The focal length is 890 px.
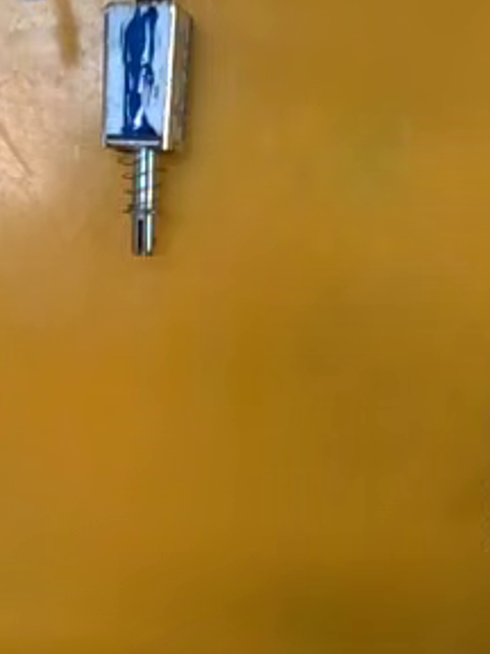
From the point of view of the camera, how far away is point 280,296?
212 millimetres

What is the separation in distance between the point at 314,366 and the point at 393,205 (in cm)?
4.2

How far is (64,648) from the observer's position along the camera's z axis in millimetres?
219

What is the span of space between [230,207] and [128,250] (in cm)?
2.6

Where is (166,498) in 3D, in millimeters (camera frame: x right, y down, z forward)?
(-19, 42, 217)

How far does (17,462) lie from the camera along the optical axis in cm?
21.2

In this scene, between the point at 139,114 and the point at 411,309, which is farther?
the point at 411,309

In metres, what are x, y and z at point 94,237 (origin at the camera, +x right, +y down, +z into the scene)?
(-0.035, -0.020, 0.207)

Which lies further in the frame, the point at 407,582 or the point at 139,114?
the point at 407,582

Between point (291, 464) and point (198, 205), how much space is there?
0.07 m

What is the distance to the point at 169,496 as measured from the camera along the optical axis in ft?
0.71

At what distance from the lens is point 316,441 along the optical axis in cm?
21.8

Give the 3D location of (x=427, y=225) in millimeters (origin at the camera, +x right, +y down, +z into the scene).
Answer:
(43, -23, 213)

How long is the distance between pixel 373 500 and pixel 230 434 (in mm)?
40

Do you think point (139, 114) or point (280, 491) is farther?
point (280, 491)

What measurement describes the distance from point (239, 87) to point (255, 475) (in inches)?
3.59

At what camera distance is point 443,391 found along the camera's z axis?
0.717ft

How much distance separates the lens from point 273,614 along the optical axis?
0.730 feet

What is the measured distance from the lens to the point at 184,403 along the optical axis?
21.4 cm

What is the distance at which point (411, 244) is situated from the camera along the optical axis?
8.40 inches

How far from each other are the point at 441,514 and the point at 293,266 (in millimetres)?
72
